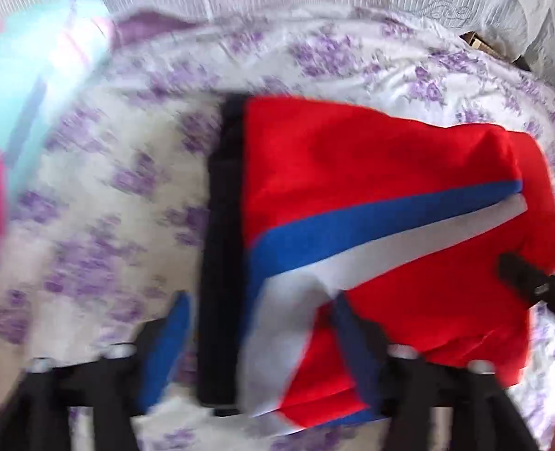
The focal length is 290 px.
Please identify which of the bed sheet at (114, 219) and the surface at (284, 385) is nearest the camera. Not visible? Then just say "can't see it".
surface at (284, 385)
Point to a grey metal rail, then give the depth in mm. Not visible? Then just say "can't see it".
can't see it
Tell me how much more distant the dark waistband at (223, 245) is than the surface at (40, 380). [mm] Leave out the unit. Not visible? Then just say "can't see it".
112
